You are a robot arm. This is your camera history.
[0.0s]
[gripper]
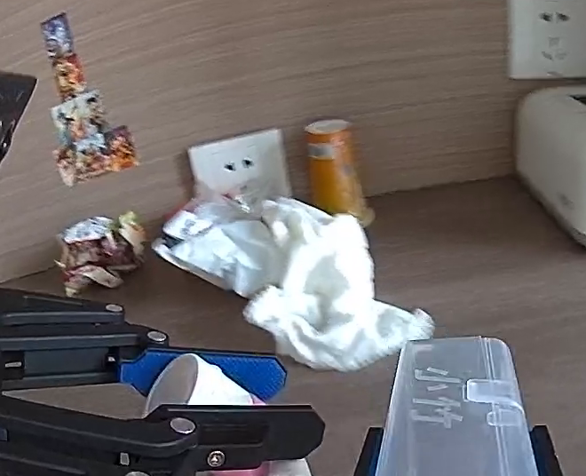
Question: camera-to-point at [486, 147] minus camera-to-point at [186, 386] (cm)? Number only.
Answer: 34.1

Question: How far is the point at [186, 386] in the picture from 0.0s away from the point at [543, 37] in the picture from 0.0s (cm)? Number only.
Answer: 44.5

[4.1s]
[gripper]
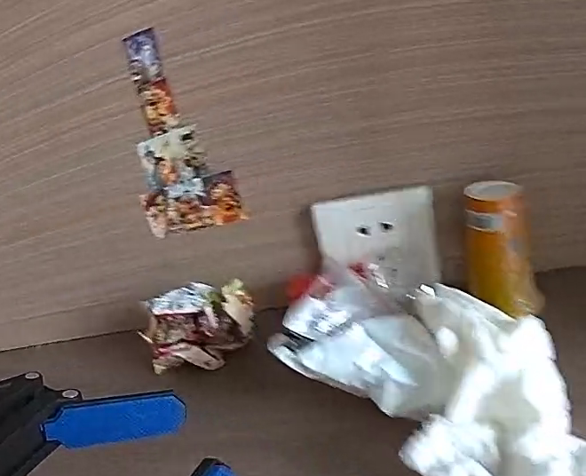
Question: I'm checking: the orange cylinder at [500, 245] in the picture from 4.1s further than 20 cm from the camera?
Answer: Yes

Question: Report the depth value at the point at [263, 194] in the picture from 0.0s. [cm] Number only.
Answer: 51.7

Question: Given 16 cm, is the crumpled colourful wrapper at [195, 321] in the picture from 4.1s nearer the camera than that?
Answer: No

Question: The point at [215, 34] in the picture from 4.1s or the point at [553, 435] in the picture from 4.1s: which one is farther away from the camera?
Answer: point at [215, 34] in the picture from 4.1s

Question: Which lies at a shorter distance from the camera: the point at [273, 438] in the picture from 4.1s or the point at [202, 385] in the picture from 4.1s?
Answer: point at [273, 438] in the picture from 4.1s

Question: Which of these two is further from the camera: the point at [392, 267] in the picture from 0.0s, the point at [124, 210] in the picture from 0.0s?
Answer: point at [124, 210] in the picture from 0.0s

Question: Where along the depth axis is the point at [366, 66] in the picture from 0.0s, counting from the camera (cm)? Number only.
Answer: 47.1

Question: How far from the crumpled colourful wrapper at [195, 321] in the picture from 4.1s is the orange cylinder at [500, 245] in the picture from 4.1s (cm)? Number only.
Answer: 21.5

